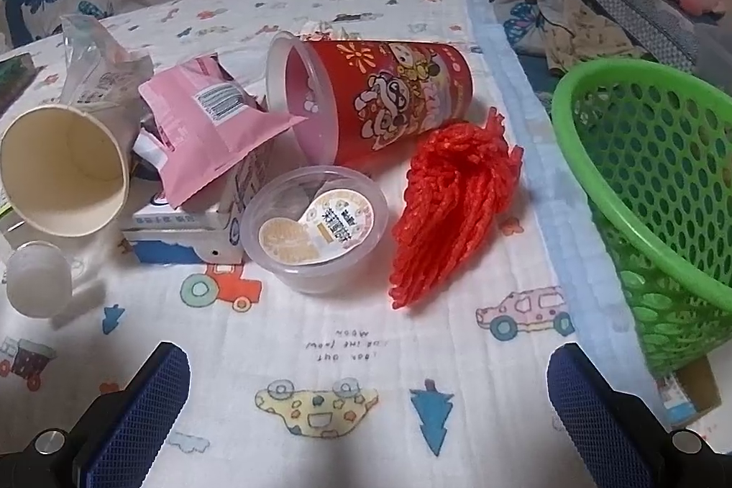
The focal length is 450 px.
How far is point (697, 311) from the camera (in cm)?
21.0
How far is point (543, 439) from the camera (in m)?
0.15
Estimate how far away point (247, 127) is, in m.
0.20
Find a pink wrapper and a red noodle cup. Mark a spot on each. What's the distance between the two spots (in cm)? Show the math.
Pink wrapper: at (211, 122), depth ≈ 20.4 cm
Red noodle cup: at (363, 96), depth ≈ 22.5 cm
Difference across the image ≈ 7.6 cm
Depth difference = 22.5 − 20.4 = 2.1 cm
Distance = √(difference across the image² + depth difference²) = √(7.6² + 2.1²) = 7.9 cm
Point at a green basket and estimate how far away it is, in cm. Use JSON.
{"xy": [710, 220], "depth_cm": 36.1}
